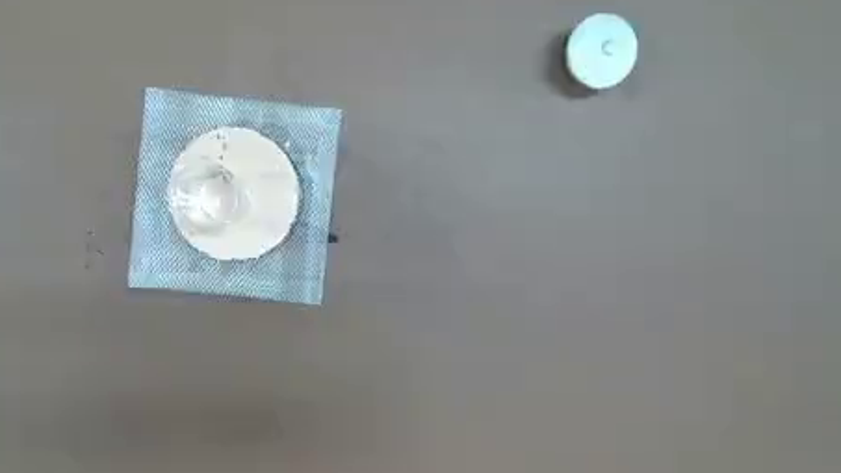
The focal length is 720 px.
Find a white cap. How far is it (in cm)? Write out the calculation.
Position in the image: (604, 49)
Endpoints: (601, 13), (601, 89)
Size in the image = 89 - 13 = 76 px
Physical size ≈ 5.3 cm
Depth = focal length * physical size / size in the image = 720 * 5.3 / 76 = 50.2 cm
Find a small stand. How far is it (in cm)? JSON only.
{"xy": [231, 193], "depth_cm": 45.4}
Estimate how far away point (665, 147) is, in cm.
56.9
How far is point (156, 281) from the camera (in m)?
0.47
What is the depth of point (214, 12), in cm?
56.1
